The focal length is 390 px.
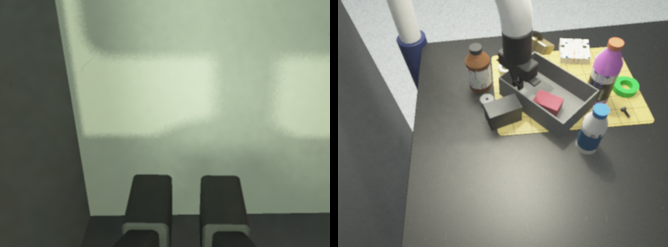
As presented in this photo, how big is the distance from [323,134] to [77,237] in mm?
85

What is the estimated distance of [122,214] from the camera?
0.14 metres

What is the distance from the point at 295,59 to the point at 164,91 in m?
0.04

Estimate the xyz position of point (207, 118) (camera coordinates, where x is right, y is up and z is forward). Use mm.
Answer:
(13, 2, 120)

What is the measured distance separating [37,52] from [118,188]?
0.06 metres

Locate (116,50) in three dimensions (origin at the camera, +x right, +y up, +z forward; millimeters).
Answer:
(-14, 21, 112)

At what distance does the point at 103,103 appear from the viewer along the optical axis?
119 millimetres

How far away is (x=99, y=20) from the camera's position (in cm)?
10.9

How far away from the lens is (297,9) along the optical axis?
10.5 centimetres

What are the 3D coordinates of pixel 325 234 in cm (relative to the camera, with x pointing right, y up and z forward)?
(5.3, -3.7, 12.4)

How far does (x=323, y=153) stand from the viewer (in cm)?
12.4

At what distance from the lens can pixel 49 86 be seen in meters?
0.10

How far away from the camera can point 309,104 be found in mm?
117

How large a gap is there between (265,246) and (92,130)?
6.7 centimetres

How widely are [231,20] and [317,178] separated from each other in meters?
0.06

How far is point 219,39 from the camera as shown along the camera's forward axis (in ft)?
0.36

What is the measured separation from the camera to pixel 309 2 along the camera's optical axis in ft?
0.34
